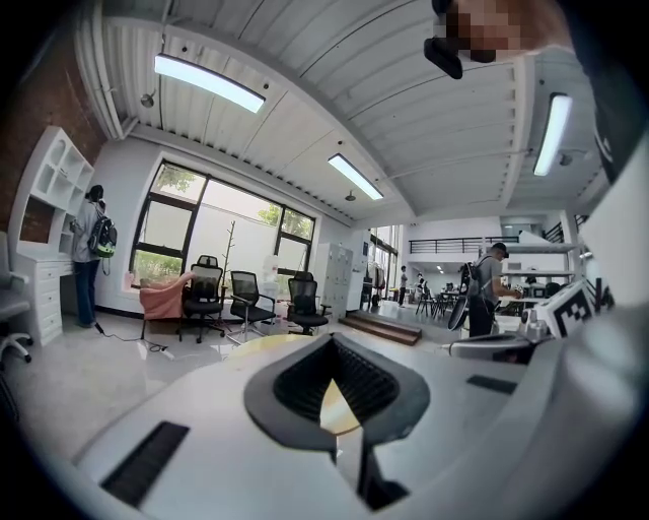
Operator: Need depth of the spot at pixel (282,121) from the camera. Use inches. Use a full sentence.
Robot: The spot at pixel (282,121) sits 61.4 inches from the camera.
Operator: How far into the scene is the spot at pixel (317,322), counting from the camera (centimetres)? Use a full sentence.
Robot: The spot at pixel (317,322) has a depth from the camera of 206.2 centimetres.
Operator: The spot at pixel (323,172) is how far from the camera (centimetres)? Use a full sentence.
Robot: The spot at pixel (323,172) sits 259.6 centimetres from the camera.
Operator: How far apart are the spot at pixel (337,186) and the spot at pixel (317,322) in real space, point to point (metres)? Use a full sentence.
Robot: The straight-line distance between the spot at pixel (337,186) and the spot at pixel (317,322) is 2.617 metres.
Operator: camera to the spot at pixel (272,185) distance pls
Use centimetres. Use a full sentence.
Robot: The spot at pixel (272,185) lies at roughly 284.8 centimetres from the camera.
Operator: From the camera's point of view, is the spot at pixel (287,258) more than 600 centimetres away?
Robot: no
